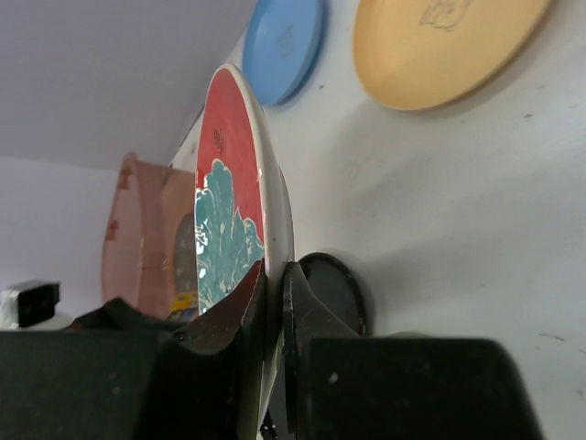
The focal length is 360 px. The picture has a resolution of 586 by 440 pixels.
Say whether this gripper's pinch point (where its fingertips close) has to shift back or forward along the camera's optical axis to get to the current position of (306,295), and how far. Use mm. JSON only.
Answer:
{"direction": "back", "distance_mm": 46}

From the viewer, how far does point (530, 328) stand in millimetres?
260

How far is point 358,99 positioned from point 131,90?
1.913 feet

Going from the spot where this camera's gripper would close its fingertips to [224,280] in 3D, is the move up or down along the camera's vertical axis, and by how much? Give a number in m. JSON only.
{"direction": "down", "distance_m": 0.021}

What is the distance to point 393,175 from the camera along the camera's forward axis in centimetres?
37.1

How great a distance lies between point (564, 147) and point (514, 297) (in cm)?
11.4

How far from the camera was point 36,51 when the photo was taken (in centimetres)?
64.8

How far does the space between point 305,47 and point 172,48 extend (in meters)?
0.34

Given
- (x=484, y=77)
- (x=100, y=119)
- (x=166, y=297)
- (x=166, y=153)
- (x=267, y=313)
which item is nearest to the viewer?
(x=267, y=313)

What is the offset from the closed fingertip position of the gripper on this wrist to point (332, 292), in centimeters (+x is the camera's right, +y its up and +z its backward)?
(5.3, -6.3, -27.8)

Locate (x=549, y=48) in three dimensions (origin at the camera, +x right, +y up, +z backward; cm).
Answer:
(18.8, 13.0, -26.0)

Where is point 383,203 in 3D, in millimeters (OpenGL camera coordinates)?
(95, 23, -380)

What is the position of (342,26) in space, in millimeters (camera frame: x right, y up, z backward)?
(62, 249, -445)

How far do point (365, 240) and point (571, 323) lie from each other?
0.20 metres

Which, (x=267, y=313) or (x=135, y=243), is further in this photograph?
(x=135, y=243)

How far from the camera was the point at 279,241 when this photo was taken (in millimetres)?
132

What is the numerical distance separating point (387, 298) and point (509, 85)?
0.715 ft

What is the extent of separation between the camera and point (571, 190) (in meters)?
0.24

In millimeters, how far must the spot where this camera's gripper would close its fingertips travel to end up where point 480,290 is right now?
217

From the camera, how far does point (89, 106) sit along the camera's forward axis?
0.80 metres

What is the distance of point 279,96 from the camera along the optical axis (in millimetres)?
525

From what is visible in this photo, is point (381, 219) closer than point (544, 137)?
No

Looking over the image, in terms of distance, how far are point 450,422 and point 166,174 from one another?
0.73 metres

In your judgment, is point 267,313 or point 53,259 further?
point 53,259

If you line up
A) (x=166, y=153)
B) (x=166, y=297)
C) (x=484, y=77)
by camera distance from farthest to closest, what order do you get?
(x=166, y=153) → (x=166, y=297) → (x=484, y=77)

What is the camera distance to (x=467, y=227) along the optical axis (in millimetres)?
303

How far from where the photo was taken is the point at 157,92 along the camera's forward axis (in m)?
0.80
